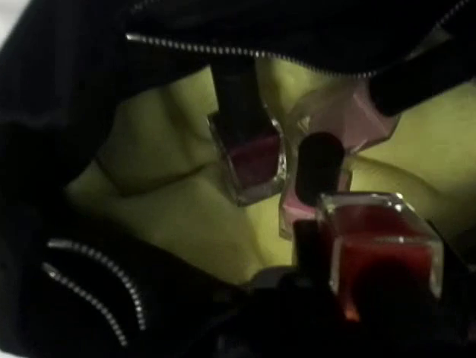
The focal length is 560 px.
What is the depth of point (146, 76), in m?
0.210
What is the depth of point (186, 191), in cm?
26.4
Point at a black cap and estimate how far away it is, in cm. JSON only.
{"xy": [320, 147], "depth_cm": 22.2}
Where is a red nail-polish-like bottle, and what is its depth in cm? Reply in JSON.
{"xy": [374, 233], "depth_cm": 14.2}
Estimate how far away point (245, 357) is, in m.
0.118
